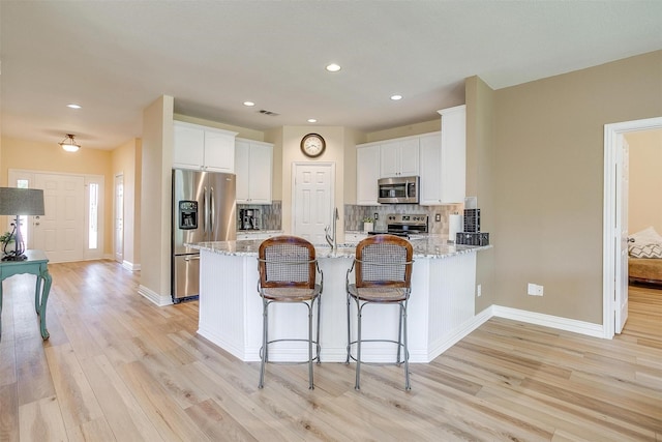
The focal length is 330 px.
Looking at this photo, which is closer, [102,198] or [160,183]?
[160,183]

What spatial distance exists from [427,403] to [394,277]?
2.62 ft

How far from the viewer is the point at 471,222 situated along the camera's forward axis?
3.46 meters

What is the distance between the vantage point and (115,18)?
245 centimetres

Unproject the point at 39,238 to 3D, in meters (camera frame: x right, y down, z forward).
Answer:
(-6.22, 0.38, 7.09)

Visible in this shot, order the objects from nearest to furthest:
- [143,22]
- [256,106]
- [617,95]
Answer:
1. [143,22]
2. [617,95]
3. [256,106]

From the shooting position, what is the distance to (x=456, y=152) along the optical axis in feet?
12.1

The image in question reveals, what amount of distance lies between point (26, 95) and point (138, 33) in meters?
2.75

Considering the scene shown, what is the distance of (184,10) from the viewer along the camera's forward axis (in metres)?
2.37

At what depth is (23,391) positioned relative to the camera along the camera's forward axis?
2.17 m

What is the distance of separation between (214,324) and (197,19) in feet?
8.25

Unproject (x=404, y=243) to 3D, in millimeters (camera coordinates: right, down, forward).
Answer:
(501, 154, 2250)

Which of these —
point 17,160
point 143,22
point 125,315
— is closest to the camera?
point 143,22

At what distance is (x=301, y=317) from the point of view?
105 inches

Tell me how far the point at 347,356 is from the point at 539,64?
10.6ft

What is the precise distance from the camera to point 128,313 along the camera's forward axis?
3.87m

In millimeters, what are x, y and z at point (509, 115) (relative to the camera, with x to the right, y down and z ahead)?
(1999, -1182, 3721)

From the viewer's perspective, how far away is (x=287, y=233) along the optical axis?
5.52m

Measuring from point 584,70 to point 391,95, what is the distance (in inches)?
76.3

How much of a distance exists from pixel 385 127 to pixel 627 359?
423 cm

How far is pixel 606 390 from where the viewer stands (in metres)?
2.25

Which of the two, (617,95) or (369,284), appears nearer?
(369,284)

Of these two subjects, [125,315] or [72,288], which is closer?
[125,315]
